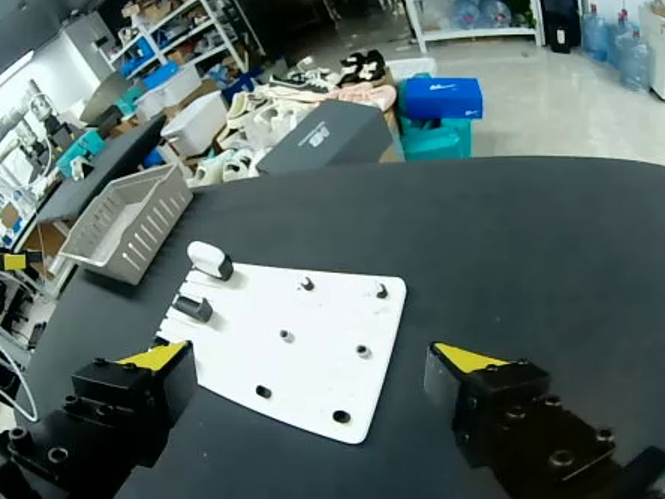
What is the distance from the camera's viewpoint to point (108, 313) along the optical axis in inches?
17.79

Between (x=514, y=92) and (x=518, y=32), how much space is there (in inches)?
39.30

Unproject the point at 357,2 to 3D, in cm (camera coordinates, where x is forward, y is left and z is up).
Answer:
(323.7, -38.9, 325.3)

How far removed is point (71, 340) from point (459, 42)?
11.087ft

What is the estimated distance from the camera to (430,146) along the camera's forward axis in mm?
1114

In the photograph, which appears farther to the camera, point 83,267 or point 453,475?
point 83,267

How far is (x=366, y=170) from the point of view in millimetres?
432

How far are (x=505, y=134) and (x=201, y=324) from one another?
5.646ft

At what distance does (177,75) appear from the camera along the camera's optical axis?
2167 millimetres

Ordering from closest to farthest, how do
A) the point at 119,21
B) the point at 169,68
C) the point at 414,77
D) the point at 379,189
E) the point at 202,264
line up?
the point at 202,264, the point at 379,189, the point at 414,77, the point at 169,68, the point at 119,21

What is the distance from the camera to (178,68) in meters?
2.262

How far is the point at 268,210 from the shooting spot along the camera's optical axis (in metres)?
0.456

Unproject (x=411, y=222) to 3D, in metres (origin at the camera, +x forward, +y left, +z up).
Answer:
(0.346, -0.088, 0.030)

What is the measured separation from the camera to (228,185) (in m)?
0.554

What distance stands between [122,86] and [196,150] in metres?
3.029

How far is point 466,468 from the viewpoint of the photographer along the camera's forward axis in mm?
181

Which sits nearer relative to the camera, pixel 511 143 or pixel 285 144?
pixel 285 144

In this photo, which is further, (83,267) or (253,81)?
(253,81)

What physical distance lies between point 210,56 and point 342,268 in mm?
3811

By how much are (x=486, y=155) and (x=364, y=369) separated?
58.92 inches

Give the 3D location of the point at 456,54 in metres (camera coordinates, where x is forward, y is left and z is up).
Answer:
(2.239, -1.119, 1.682)

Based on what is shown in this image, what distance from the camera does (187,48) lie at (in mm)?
3040

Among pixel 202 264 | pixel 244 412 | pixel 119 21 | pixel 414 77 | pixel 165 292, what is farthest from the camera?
pixel 119 21
